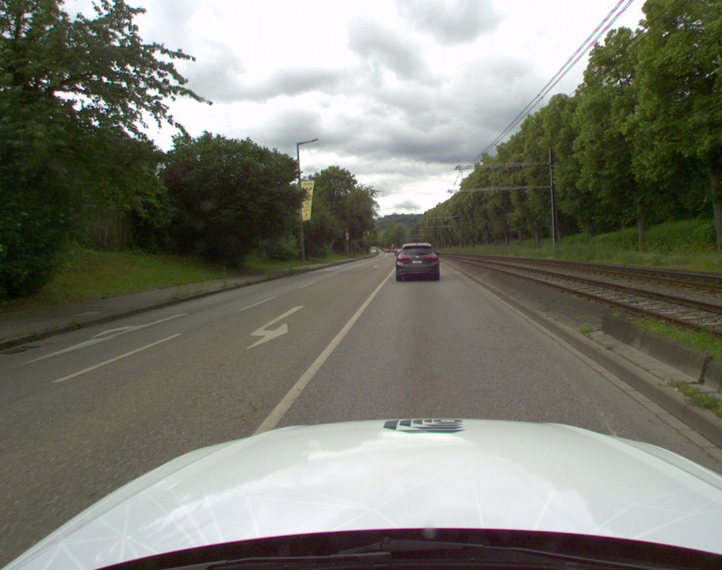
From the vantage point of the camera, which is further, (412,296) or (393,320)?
(412,296)

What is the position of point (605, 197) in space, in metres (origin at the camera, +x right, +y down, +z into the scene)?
(18.36, -6.40, 33.54)

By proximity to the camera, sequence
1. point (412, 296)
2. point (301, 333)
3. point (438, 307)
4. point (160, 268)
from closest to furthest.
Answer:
point (301, 333)
point (438, 307)
point (412, 296)
point (160, 268)

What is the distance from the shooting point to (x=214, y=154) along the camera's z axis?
2754 cm

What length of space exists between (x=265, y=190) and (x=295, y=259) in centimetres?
2066

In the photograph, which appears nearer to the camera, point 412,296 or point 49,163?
point 412,296

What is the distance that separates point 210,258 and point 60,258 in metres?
15.1

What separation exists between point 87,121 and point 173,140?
1836 cm

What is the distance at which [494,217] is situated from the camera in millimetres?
66395

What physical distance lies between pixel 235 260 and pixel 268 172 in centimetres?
590

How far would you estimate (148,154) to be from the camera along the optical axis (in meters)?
13.7

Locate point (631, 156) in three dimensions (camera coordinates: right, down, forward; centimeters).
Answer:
(1550, -717, 2534)

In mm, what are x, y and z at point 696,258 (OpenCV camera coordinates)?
(14004, -1015, 18490)

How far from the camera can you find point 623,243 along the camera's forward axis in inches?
1156

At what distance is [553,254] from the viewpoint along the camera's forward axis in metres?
33.6

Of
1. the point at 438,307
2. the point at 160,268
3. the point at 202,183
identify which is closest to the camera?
the point at 438,307

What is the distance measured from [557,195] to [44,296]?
36973 millimetres

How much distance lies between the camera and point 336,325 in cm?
900

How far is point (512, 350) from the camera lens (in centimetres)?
649

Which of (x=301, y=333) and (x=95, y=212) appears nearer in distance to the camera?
(x=301, y=333)

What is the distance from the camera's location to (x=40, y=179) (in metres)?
14.5

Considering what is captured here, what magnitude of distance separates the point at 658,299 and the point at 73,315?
13867mm

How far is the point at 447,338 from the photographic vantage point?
746 centimetres
